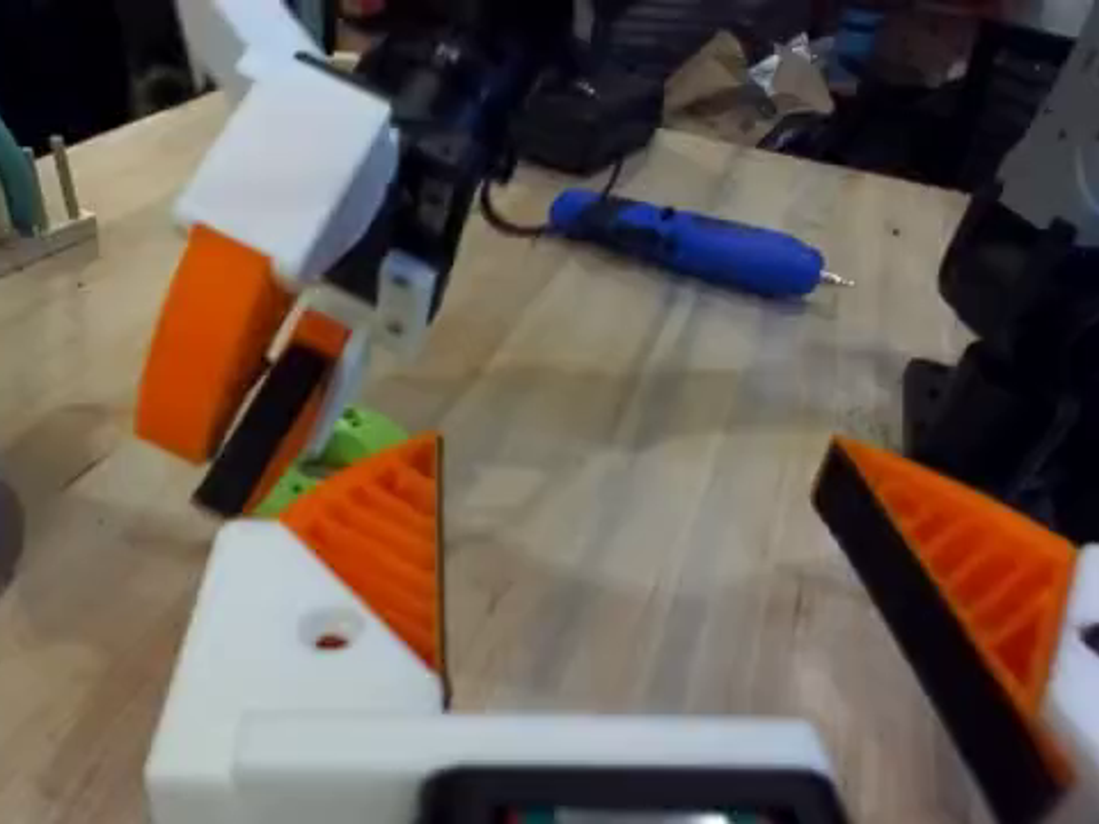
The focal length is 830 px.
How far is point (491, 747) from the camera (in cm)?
8.2
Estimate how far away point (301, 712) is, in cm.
9.1
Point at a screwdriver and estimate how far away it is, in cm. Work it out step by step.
Location: (726, 252)
Edges: (550, 211), (853, 283)
Size in the image = √((853 − 550)² + (283 − 211)²) = 311 px
Real size ≈ 24.4 cm
Depth = focal length × real size / size in the image = 830 × 24.4 / 311 = 65.1 cm
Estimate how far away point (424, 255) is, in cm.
27.8
